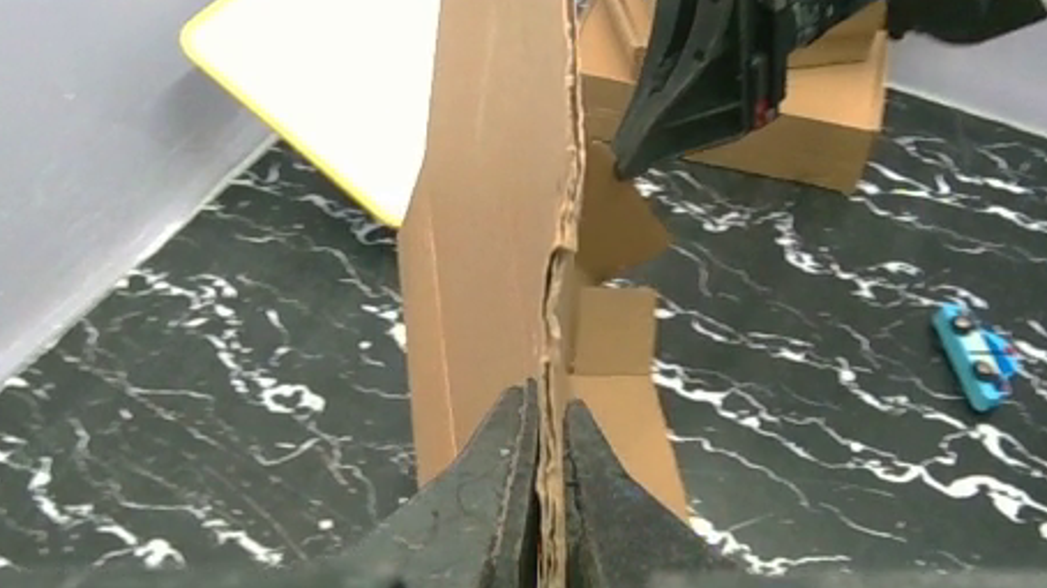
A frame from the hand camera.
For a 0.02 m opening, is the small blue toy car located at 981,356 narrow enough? No.
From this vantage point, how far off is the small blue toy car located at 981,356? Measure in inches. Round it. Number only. 24
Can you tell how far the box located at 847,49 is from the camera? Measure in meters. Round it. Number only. 0.74
